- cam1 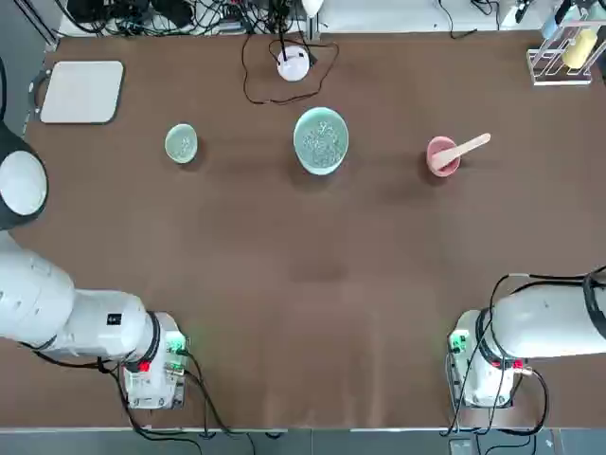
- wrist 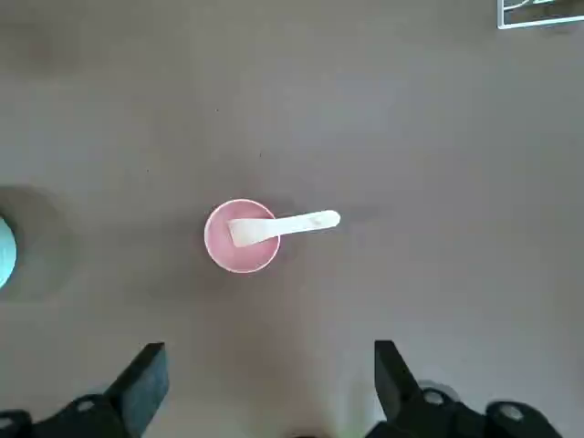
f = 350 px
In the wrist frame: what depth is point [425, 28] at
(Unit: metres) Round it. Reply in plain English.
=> 0.56 m or so.
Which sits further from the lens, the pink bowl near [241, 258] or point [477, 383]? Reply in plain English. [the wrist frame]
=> Point [477, 383] is the more distant one.
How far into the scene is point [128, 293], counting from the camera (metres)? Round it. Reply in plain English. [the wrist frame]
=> Maybe 0.63 m.
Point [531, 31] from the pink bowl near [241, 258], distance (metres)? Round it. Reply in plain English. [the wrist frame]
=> 0.60 m
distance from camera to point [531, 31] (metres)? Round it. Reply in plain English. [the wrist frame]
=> I'd estimate 0.56 m.
